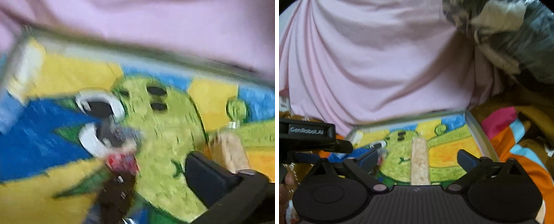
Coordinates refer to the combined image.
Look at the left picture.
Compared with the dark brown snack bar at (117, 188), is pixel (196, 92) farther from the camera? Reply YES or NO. YES
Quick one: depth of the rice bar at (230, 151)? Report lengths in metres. about 0.280 metres
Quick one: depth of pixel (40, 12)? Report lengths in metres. about 0.304 metres
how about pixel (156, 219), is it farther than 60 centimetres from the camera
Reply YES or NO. NO
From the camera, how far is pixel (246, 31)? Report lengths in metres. about 0.397 metres
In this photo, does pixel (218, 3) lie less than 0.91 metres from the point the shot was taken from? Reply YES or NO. YES
